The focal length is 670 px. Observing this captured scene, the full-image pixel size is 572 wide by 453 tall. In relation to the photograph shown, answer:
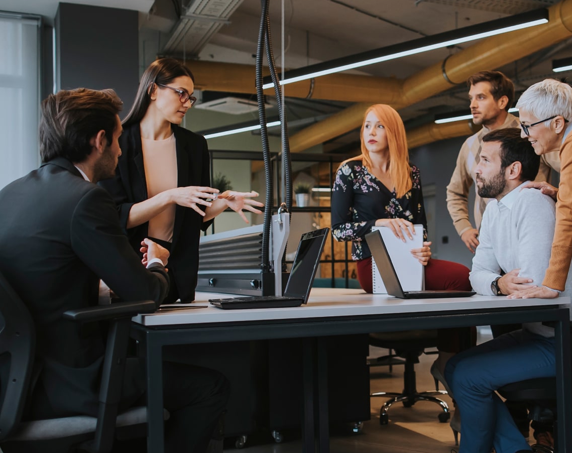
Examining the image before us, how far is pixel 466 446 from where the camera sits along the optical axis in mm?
2410

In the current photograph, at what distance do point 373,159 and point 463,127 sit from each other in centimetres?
821

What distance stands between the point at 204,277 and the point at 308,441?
4.64 feet

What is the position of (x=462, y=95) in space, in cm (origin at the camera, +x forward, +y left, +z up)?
(1072, -282, 208)

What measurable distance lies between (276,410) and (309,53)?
22.3 feet

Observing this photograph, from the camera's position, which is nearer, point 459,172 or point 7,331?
point 7,331

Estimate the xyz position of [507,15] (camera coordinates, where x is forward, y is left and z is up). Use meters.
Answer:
(7.70, -2.53, 2.40)

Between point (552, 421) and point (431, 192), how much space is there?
10719 mm

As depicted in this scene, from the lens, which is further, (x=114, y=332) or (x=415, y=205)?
(x=415, y=205)

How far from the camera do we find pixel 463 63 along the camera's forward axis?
7729mm

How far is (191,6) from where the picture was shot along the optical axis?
678 cm

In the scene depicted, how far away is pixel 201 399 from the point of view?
1836 millimetres

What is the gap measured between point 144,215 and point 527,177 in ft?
4.71

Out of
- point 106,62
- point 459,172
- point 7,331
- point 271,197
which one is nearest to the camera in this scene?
point 7,331

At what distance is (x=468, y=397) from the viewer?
7.58 ft

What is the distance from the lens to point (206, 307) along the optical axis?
2.10 m

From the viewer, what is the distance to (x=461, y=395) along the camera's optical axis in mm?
2331

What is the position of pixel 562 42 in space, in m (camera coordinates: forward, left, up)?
(8.38, -3.46, 2.30)

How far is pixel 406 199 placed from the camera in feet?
9.85

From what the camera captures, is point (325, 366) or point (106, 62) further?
point (106, 62)

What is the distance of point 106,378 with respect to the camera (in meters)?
1.62

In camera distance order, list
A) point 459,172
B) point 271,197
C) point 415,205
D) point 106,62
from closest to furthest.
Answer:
point 271,197 → point 415,205 → point 459,172 → point 106,62

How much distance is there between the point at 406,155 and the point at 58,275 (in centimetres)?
181
